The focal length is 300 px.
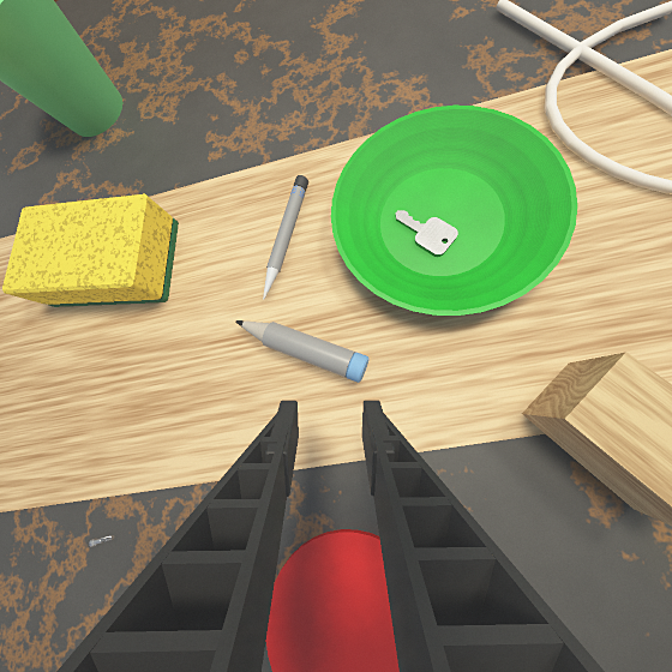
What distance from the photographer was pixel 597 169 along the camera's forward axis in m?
0.196

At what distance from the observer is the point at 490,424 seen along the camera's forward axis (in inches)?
6.92

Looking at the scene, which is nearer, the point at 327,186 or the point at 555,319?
the point at 555,319

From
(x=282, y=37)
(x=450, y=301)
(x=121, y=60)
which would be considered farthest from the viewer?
(x=121, y=60)

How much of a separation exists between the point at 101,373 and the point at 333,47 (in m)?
0.331

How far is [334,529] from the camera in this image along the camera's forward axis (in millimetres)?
180

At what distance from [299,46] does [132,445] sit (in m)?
0.357

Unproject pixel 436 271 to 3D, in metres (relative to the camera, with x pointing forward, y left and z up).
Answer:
(0.196, -0.066, 0.042)

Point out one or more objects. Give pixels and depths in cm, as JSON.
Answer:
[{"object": "pen", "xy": [285, 232], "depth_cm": 21.4}, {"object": "key", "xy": [430, 233], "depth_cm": 19.8}, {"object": "sponge", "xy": [93, 252], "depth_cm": 20.6}, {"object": "marker", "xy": [309, 348], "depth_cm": 18.5}, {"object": "block", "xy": [615, 427], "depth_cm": 12.8}, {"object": "bolt", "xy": [96, 541], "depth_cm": 19.9}]

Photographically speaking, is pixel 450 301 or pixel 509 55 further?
pixel 509 55

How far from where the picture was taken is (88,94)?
0.833ft

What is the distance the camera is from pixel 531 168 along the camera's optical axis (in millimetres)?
187

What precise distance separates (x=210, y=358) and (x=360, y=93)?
0.796 feet

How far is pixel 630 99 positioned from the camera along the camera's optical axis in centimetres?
20.2

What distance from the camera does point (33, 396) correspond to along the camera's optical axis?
0.233 metres

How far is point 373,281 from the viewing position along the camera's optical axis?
0.604 feet

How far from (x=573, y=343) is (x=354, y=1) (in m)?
0.337

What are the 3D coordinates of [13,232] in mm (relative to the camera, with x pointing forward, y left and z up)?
(275, 299, 96)
